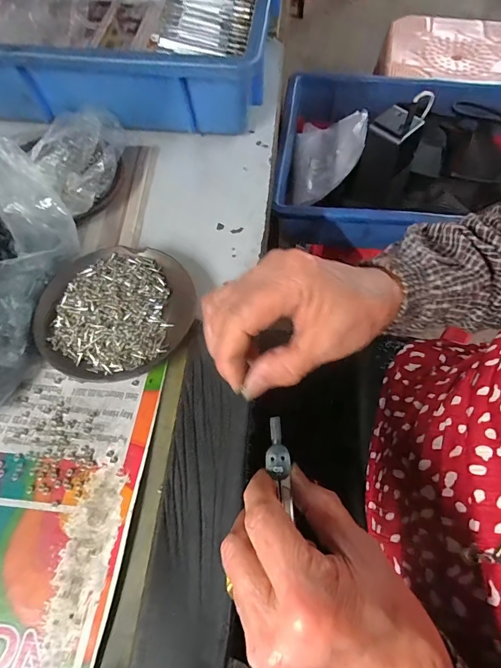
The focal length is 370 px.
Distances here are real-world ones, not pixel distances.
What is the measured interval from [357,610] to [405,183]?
1.779ft

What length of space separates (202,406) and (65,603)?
133mm

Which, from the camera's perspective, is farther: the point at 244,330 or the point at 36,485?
the point at 36,485

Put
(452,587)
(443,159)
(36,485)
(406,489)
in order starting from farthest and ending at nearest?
(443,159), (406,489), (36,485), (452,587)

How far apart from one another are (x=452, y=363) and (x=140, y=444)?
29.6 cm

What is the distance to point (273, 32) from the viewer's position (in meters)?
0.504

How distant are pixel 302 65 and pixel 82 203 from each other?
162.9cm

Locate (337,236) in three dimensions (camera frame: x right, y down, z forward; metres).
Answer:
(0.119, -0.129, 0.499)

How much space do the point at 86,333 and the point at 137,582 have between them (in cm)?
16.3

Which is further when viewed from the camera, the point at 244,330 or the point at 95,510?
the point at 95,510

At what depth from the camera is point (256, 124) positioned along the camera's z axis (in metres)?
0.399

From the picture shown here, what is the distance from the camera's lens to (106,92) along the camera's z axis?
0.372m

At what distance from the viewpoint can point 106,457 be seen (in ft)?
0.825

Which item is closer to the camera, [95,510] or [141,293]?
[95,510]

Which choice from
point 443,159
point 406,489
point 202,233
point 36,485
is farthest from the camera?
point 443,159

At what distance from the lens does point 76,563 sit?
0.223 metres

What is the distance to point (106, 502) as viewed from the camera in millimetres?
237

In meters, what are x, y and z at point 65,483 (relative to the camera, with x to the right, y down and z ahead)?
(-0.118, 0.098, 0.245)

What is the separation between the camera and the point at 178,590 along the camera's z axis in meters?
0.206

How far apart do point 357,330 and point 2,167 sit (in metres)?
0.304

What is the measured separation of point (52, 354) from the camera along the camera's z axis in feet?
0.895

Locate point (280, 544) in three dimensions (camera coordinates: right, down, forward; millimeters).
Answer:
(13, 90, 154)

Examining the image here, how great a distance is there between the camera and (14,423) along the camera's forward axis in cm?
26.8
